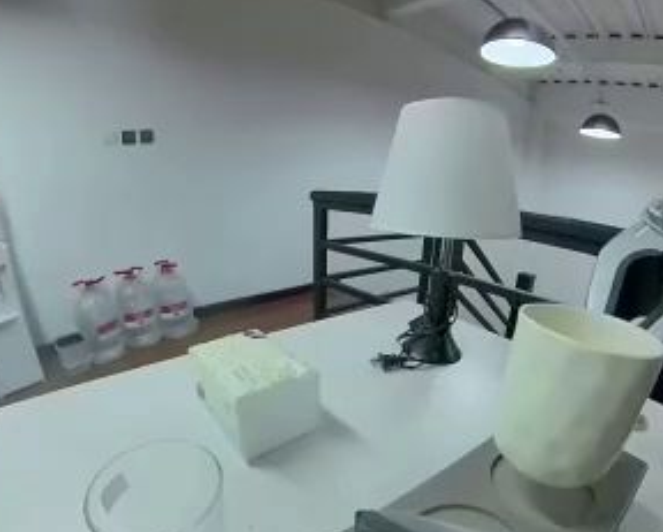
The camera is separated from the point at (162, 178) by 8 ft.
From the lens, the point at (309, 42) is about 9 ft away.
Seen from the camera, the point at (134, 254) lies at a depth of 8 ft.
